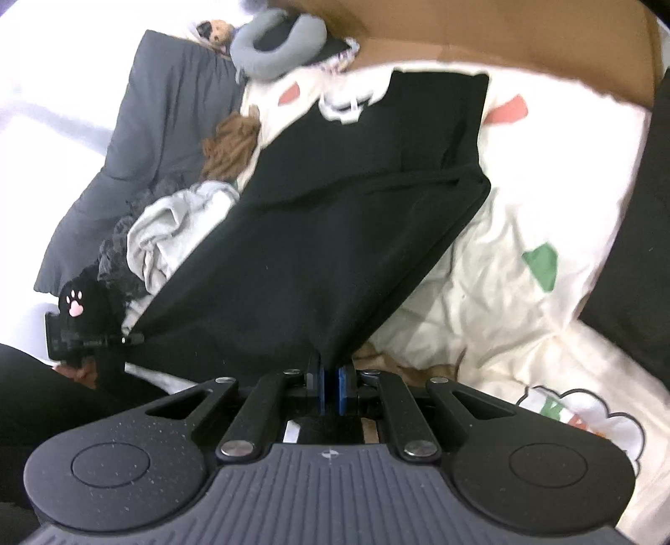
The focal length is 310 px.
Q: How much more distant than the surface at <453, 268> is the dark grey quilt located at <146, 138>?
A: 44.2 cm.
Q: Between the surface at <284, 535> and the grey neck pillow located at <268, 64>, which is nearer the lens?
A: The surface at <284, 535>.
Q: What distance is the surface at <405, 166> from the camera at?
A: 37.4 cm.
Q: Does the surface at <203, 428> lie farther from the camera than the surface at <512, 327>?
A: No.
